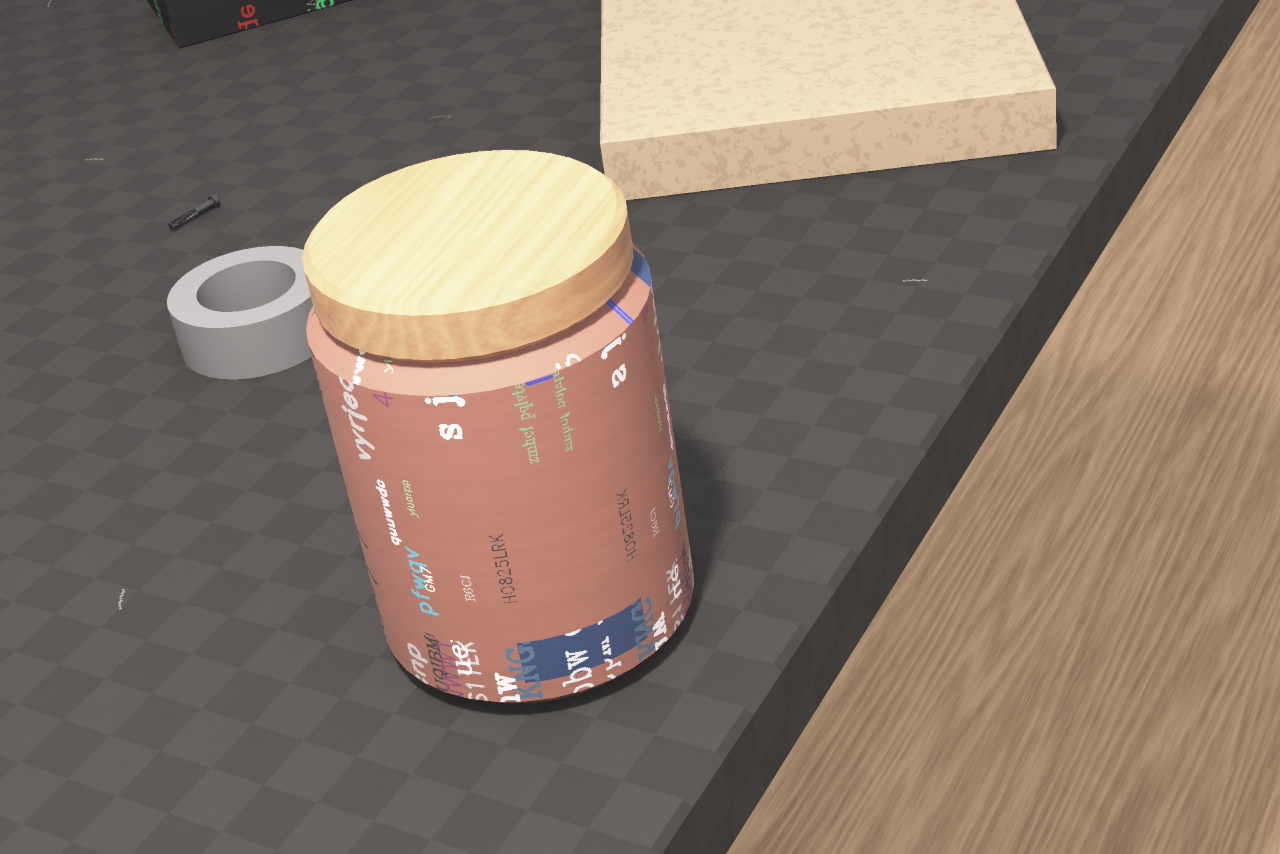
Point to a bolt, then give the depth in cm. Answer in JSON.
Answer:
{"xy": [195, 212], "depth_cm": 70.2}

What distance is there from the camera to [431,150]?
2.385ft

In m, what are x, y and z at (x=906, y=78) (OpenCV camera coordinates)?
(0.092, -0.121, 0.669)

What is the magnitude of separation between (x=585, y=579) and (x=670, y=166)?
25.7 cm

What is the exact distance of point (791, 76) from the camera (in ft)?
2.240

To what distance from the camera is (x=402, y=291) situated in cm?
40.7

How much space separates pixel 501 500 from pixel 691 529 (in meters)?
0.100

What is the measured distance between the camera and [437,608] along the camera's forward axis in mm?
446

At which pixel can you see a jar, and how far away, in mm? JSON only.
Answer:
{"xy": [502, 422], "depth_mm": 413}

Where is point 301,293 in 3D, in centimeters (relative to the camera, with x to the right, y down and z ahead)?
(-10.6, -4.2, 60.8)

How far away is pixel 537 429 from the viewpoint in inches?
16.37

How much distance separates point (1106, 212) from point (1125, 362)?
1625 mm

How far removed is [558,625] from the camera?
1.461 feet

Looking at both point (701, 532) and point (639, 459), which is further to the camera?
point (701, 532)

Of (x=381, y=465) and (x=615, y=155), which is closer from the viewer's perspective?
(x=381, y=465)

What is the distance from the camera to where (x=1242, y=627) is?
183.7 centimetres

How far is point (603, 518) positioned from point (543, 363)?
4.4 centimetres

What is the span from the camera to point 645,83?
69.4 cm

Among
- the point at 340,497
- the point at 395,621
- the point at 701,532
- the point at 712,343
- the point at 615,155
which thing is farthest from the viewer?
the point at 615,155
